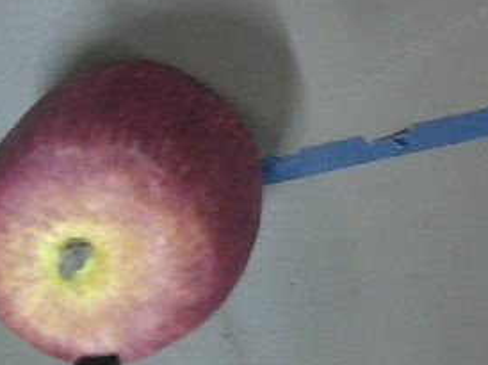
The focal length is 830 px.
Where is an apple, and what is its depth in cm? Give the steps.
Location: (113, 223)
Edges: (7, 325), (228, 104)
Span in pixels = sqrt((228 - 7)^2 + (325 - 104)^2) = 313 px
Real span ≈ 8.2 cm
Distance = focal length * real span / span in pixels = 830 * 8.2 / 313 = 21.7 cm
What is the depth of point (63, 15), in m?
0.246
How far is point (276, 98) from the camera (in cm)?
25.6
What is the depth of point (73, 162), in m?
0.203
